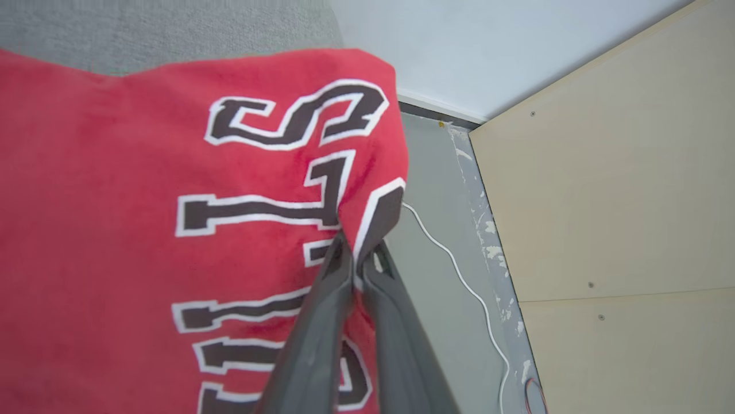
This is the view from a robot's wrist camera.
[request] What is the depth value of the spot at pixel [634, 365]?
[reply] 22.9 inches.
[request] The spot at pixel [428, 248] from the spot at pixel [533, 194], distance?
[reply] 13.9 inches.
[request] Say the depth of the spot at pixel [428, 248].
[reply] 27.3 inches.
[request] how far apart the spot at pixel [646, 224] and the spot at pixel [417, 38]
[reply] 23.8 inches.
[request] The spot at pixel [646, 224] — depth?
[reply] 22.2 inches.
[request] Looking at this photo, what's the depth of the spot at pixel [533, 194]?
[reply] 30.7 inches.
[request] Find the distance between the spot at pixel [417, 38] and the camera.
[reply] 21.4 inches.
